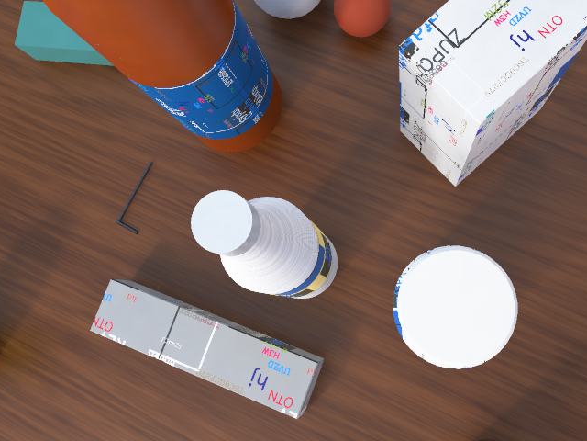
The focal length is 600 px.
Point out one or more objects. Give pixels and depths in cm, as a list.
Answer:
- jar [455,307]: 34.3 cm
- box [485,73]: 33.7 cm
- hex key [130,200]: 54.4 cm

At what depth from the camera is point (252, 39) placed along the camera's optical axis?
0.436 metres

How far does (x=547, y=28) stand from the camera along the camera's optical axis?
1.098 ft

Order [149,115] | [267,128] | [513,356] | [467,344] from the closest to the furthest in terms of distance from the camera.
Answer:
[467,344]
[513,356]
[267,128]
[149,115]

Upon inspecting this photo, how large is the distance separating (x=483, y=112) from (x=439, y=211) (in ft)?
0.563

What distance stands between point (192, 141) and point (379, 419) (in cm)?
28.7

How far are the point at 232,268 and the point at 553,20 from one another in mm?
230

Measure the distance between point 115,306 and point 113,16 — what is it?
0.861 ft

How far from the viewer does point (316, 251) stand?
38.7 centimetres

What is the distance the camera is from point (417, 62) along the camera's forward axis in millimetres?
345

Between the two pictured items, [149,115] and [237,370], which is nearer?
[237,370]

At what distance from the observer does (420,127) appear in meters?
0.446

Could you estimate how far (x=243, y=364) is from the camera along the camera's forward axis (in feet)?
1.540

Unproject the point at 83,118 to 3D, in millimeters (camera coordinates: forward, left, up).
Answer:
(569, 196, 95)

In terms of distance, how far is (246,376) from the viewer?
468mm

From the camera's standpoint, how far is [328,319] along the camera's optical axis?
0.499 meters

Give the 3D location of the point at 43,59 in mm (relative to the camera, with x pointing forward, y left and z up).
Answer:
(582, 237, 153)

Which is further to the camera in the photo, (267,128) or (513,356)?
(267,128)
